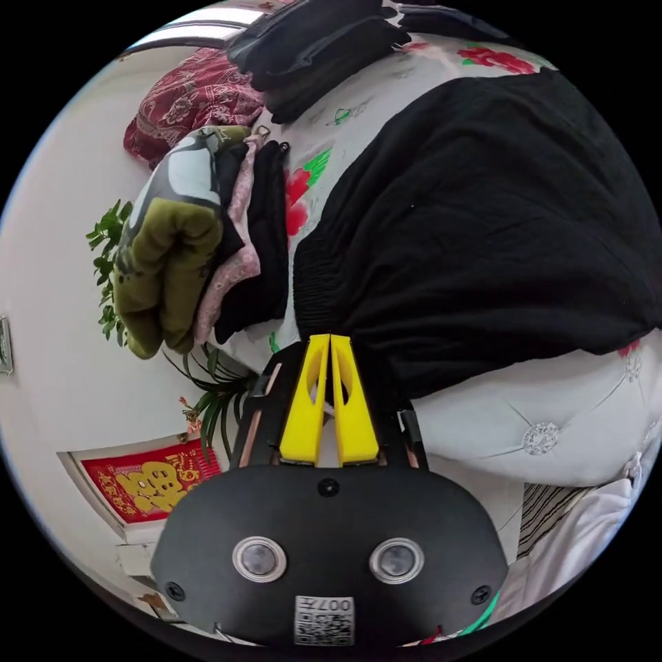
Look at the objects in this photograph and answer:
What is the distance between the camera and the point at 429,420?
0.495ft

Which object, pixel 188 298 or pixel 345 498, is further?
pixel 188 298

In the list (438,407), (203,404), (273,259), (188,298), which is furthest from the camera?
(203,404)

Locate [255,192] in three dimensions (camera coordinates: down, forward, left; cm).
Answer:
(-21.6, 22.9, 11.6)

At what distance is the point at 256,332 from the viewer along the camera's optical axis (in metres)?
0.330

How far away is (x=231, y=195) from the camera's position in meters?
0.159

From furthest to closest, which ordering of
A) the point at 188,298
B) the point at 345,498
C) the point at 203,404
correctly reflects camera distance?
the point at 203,404 > the point at 188,298 > the point at 345,498

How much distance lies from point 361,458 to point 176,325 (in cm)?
26.7

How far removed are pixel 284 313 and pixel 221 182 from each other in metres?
0.187

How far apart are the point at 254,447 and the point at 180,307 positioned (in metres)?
0.201

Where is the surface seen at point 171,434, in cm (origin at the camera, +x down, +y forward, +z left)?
(53.2, 75.3, 88.5)

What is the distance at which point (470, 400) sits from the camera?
5.04 inches

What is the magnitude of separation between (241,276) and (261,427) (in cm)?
17.3

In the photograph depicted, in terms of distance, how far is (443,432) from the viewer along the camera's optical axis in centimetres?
14.3

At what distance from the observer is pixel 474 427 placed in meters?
0.125

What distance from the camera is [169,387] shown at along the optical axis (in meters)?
0.785

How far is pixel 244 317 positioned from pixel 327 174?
0.794 feet

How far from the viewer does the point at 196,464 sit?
3.038 ft

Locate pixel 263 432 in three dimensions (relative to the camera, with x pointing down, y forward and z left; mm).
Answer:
(36, 65, 26)

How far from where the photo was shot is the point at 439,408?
0.477 ft

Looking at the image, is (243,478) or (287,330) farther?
(287,330)

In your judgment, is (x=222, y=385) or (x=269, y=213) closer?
(x=269, y=213)
